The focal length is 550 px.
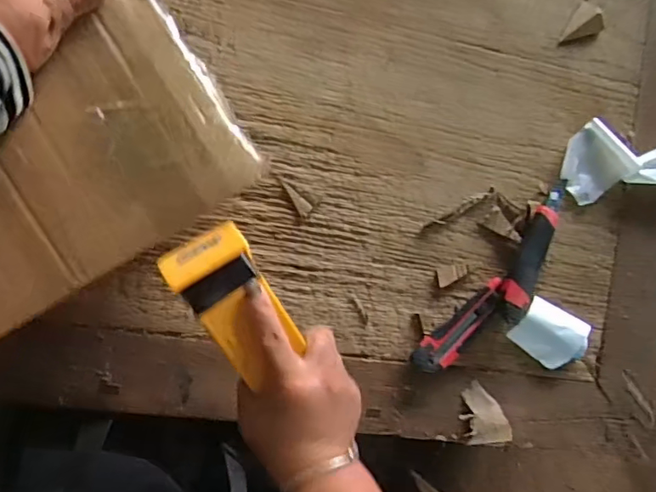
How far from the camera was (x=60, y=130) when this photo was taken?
41.7 cm

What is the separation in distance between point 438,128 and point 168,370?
15.58 inches

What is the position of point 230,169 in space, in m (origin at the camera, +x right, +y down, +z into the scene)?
(-0.072, -0.057, 0.423)

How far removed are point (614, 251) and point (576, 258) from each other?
0.054m

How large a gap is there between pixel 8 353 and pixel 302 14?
45.7 centimetres

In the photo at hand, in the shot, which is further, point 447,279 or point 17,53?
point 447,279

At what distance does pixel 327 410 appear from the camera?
40.9cm

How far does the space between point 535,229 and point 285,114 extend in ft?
1.008

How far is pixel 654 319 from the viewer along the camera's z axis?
2.058 feet

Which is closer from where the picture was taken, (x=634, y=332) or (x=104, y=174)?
(x=104, y=174)

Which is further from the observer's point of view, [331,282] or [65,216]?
[331,282]

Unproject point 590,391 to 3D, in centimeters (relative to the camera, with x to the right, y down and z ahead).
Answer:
(31.3, 17.3, 62.4)

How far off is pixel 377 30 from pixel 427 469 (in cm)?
107.9

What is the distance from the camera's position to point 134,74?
424 mm

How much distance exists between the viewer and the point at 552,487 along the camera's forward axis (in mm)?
1266

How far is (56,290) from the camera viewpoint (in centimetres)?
41.0

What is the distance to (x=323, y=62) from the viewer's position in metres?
0.608

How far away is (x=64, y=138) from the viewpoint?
0.416m

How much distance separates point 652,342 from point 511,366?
0.582ft

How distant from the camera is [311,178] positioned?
605 mm

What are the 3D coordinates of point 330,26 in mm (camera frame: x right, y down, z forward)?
(5, -237, 606)
